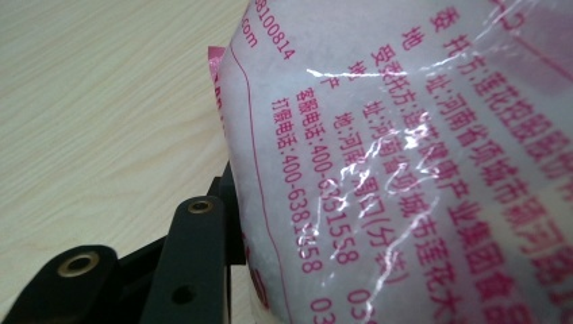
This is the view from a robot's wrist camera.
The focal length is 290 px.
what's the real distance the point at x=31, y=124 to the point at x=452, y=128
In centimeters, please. 26.5cm.
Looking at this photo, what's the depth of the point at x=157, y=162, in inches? 6.8in.
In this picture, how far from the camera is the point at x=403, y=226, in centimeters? 6.1cm.
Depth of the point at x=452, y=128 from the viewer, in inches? 2.6in.
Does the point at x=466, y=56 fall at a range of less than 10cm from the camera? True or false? True.
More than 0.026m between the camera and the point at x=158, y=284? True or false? True.
